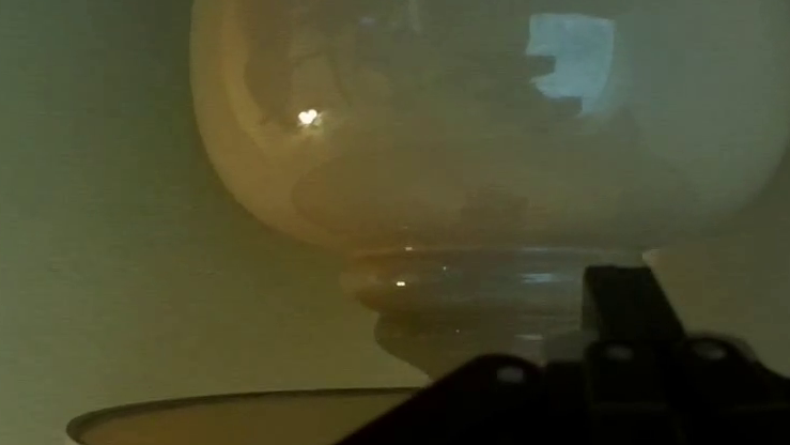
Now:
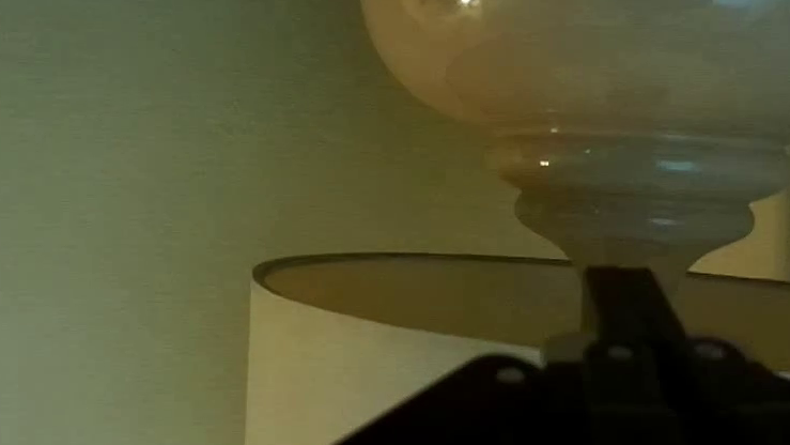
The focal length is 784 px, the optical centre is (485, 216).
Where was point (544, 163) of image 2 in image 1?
[401, 283]
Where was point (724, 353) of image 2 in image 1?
on the gripper
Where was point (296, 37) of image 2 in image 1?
[142, 162]
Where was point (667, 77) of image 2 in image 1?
[518, 190]
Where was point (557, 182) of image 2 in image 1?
[416, 302]
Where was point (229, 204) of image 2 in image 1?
[67, 346]
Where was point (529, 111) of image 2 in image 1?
[382, 231]
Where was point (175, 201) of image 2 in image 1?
[3, 347]
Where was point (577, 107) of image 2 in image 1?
[431, 224]
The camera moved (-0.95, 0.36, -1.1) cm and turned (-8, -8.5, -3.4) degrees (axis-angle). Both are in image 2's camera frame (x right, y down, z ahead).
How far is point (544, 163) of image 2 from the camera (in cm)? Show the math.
Match in image 1: (401, 283)
Lens distortion: small
Without the rotation = (401, 283) rotated by (8, 8.5, 3.4) degrees = (517, 172)
Disparity in x = 517 − 544 = -27 px
Pixels from centre = 517 − 485 = 32 px
Depth = (focal length × move right − pixels from centre × move ahead) / disparity = (784 × (-0.95) − 32 × (-1.1)) / (-27) = (-744.8 − (-35.2)) / (-27) = -709.6 / (-27) = 26.3 cm
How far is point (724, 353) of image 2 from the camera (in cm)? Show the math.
Match in image 1: it moves with the camera, so can't triangulate
Depth by eye ≈ 12.9 cm
